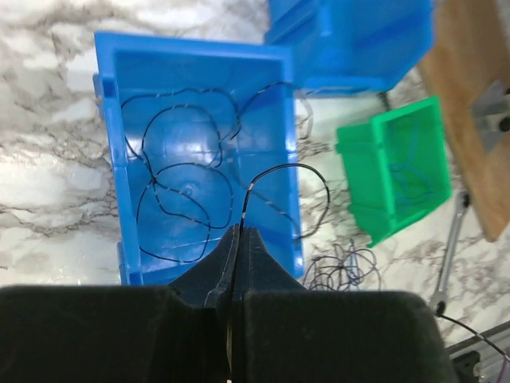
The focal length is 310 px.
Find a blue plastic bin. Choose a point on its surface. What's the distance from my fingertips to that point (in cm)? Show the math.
Where the fingertips would meet: pixel (243, 234), depth ~ 14.9 cm
Blue plastic bin: pixel (142, 68), depth ~ 24.9 cm
Ahead = object depth - fingertip depth = 24.9 - 14.9 = 10.0 cm
Right of the fingertips ~ -8.6 cm
Down from the fingertips ~ -12.1 cm
Total distance = sqrt(ahead**2 + right**2 + down**2) = sqrt(10.0**2 + (-8.6)**2 + (-12.1)**2) = 17.9 cm
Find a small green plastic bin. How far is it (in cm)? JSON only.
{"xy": [394, 155], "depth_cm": 47.3}
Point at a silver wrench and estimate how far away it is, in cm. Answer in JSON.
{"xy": [440, 297], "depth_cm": 55.4}
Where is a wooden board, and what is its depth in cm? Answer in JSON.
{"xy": [470, 57], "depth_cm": 52.2}
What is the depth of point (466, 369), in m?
0.612
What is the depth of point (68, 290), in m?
0.033
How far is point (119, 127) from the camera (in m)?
0.213
